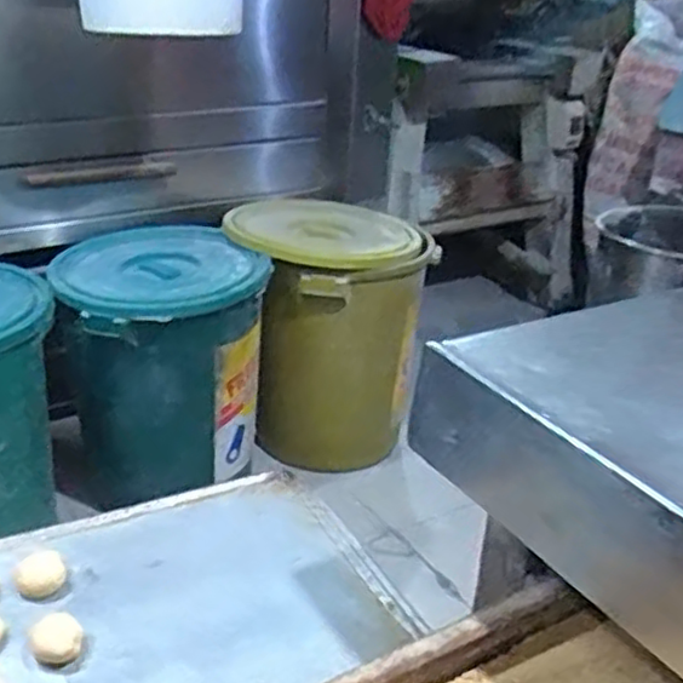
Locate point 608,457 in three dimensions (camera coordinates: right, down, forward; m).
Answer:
(0.182, 0.080, 0.568)

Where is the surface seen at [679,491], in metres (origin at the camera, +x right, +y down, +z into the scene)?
(0.212, 0.095, 0.525)

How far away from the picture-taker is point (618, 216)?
197.4cm

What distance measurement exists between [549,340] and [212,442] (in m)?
0.97

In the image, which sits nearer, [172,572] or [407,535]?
[172,572]

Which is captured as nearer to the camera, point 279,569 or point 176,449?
point 279,569

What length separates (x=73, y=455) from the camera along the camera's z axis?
1679mm

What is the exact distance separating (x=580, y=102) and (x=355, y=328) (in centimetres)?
99.3

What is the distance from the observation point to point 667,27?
182.7cm

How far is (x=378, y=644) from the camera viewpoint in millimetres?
715

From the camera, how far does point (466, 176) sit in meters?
2.24

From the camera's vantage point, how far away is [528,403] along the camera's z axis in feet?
2.05

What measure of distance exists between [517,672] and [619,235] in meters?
1.46

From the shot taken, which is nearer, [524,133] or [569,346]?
[569,346]

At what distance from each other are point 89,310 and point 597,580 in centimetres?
108.8

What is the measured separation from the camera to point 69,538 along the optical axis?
0.81 metres

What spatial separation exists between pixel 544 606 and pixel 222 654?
0.28 m

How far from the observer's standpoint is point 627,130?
79.19 inches

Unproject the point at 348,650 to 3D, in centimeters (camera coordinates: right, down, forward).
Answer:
(0.6, 27.6, 70.6)

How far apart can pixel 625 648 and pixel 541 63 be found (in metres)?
1.81

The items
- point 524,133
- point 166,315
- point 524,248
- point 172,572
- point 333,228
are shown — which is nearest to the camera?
point 172,572

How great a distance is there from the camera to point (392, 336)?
1.72 m

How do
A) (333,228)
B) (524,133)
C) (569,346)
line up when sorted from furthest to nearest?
(524,133) > (333,228) > (569,346)
